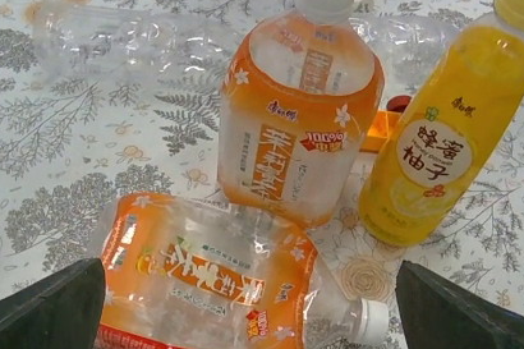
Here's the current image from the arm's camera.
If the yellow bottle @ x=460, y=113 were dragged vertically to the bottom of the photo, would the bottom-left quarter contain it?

no

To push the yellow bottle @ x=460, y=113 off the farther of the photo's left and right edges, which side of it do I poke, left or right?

right

